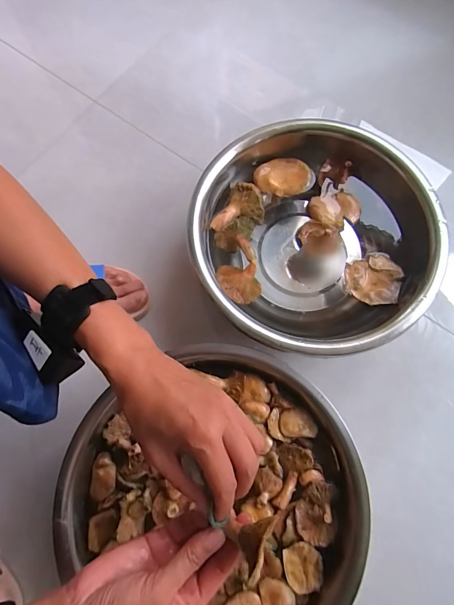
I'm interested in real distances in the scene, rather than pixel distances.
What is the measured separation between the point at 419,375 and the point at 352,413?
0.115m

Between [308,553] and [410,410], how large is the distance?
245mm

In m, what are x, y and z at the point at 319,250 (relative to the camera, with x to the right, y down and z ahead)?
(0.145, -0.083, 0.540)

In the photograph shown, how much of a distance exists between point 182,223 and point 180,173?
4.16 inches

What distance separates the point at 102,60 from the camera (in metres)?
0.676

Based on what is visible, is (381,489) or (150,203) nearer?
(381,489)

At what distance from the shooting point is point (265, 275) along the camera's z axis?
1.726 ft

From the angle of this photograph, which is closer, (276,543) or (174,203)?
(276,543)

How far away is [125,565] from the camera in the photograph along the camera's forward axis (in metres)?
0.298

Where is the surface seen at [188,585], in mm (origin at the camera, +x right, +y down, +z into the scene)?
(-33, 243, 303)

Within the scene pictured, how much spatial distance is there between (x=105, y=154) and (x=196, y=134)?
6.71 inches

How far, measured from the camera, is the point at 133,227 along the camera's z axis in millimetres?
582

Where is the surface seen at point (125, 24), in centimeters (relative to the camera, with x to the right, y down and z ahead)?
(-21.1, -57.8, 70.6)

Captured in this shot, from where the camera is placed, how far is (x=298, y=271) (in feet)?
1.861

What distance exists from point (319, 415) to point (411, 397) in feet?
0.615

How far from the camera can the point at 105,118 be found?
640 millimetres

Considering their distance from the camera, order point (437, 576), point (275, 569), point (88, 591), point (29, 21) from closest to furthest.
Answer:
1. point (88, 591)
2. point (275, 569)
3. point (437, 576)
4. point (29, 21)

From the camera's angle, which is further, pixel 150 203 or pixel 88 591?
pixel 150 203

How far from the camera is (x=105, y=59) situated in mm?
676

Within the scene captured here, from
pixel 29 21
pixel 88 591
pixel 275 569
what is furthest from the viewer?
pixel 29 21

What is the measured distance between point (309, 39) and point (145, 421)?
0.798 meters

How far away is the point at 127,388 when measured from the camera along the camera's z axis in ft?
0.913

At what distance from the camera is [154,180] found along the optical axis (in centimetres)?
61.0
